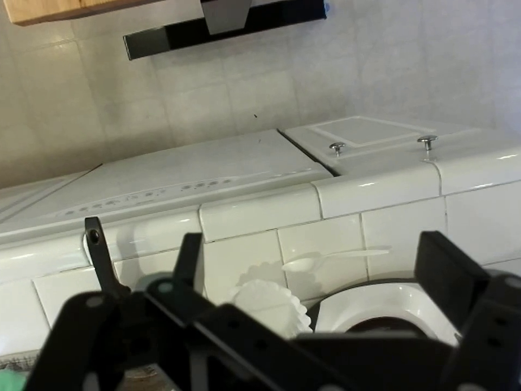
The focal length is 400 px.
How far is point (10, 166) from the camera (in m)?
1.421
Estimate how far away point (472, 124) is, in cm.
145.5
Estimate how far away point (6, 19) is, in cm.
131.1
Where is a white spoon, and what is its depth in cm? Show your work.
Pixel: (306, 264)
Endpoints: (282, 267), (381, 247)
Size in the image = √((381 - 282)² + (267 - 247)²) = 101 px
Real size ≈ 13.6 cm
Depth = focal length · real size / size in the image = 400 · 13.6 / 101 = 53.9 cm
